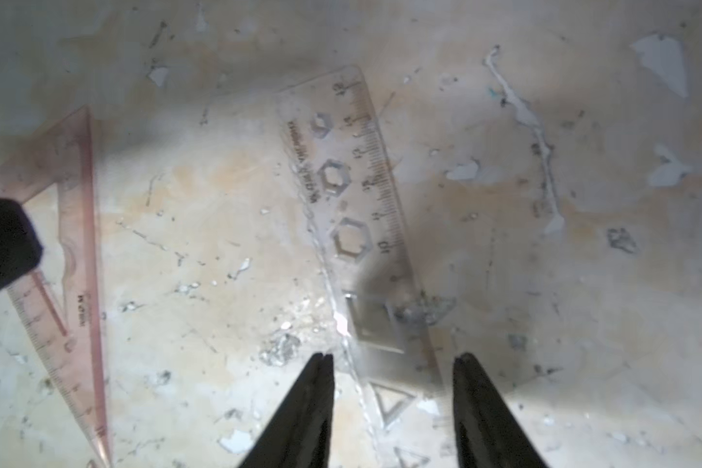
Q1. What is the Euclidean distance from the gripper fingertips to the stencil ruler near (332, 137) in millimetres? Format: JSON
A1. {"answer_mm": 70}

